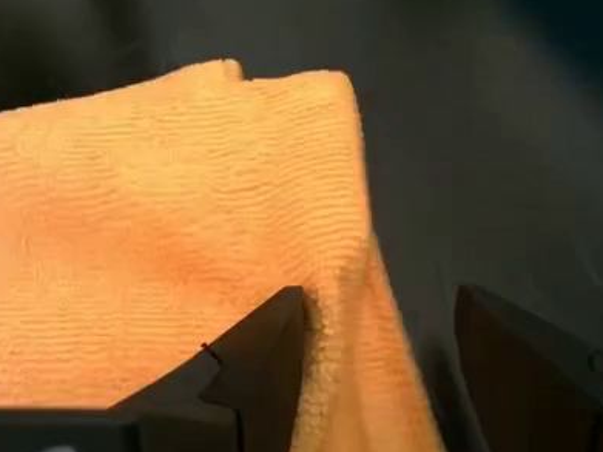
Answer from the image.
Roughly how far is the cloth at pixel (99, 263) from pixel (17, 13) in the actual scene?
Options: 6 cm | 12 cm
12 cm
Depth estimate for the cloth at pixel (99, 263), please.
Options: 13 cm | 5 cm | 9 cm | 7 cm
13 cm
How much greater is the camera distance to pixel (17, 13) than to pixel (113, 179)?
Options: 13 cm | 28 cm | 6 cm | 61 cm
6 cm
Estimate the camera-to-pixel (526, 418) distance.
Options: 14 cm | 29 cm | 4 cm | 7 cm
7 cm
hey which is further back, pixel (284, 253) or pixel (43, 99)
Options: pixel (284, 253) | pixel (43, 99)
pixel (43, 99)
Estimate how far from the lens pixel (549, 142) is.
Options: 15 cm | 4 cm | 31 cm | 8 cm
15 cm
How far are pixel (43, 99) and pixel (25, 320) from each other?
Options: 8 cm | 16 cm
8 cm
